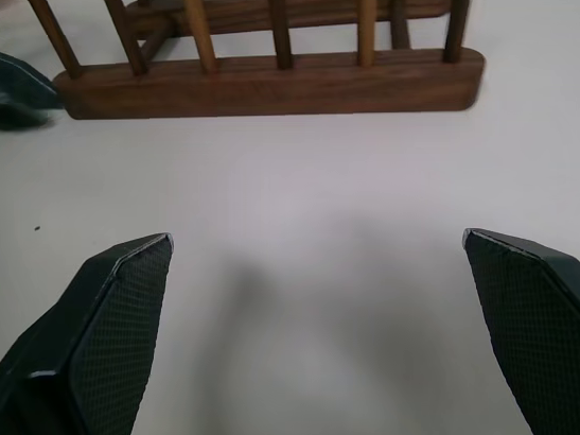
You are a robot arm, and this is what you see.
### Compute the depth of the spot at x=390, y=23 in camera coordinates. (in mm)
245

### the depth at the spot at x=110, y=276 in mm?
70

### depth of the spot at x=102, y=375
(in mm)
64

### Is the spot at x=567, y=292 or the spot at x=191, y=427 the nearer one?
spot at x=567, y=292

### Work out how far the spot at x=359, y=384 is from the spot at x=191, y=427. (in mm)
48

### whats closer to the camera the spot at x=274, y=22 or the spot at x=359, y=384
spot at x=359, y=384

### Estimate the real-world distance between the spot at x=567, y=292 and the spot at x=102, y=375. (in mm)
75

